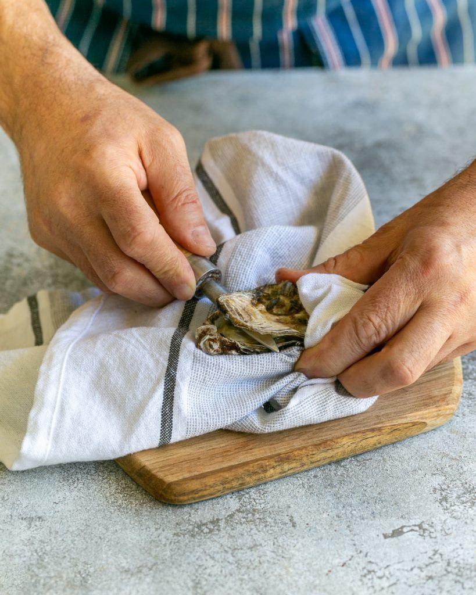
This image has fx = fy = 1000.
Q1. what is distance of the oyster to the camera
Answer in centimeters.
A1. About 60.7 cm.

